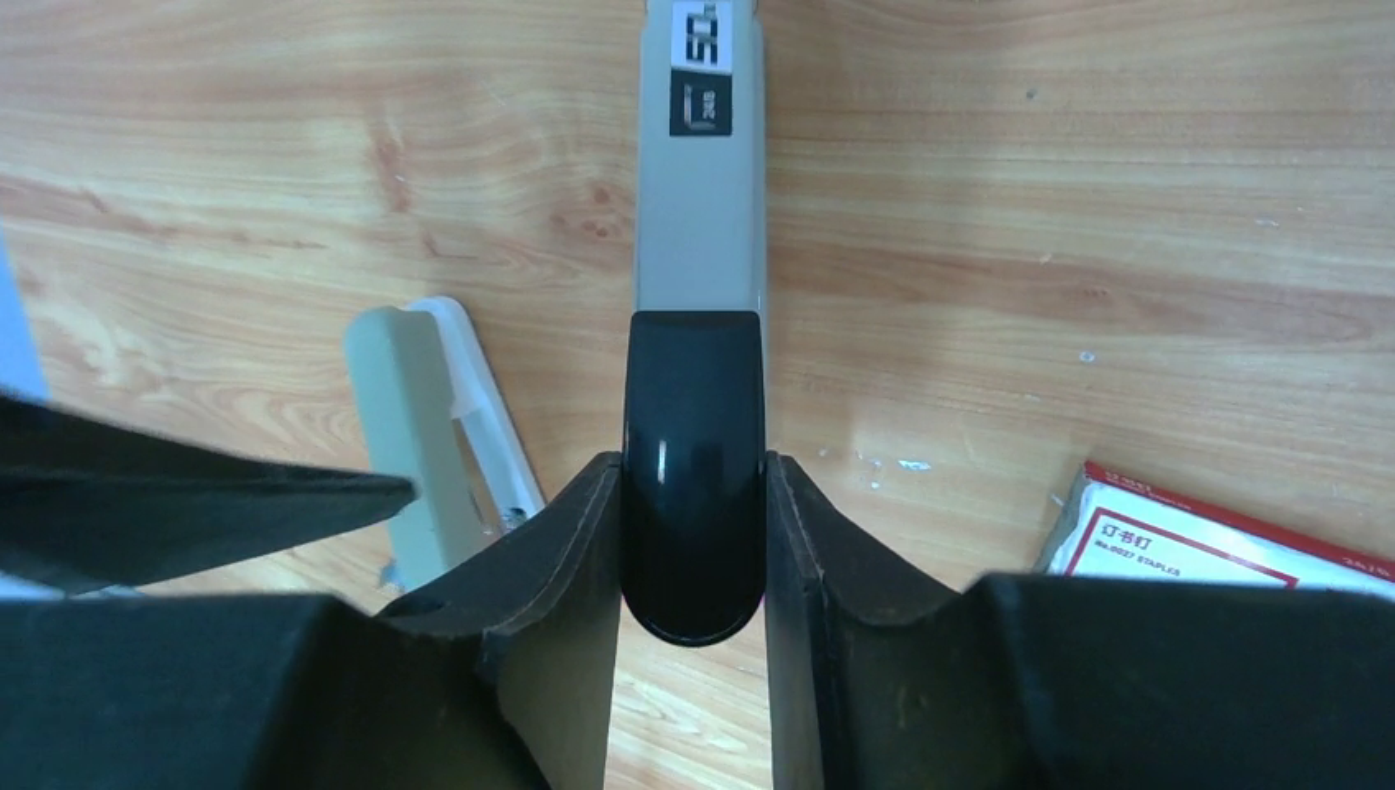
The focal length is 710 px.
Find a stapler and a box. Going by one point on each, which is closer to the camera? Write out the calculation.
Stapler: pixel (405, 428), depth ≈ 23.1 cm
Box: pixel (1218, 535), depth ≈ 16.4 cm
Comparison: 16.4 < 23.1
Answer: box
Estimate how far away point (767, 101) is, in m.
0.192
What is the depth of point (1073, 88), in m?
0.160
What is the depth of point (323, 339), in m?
0.305
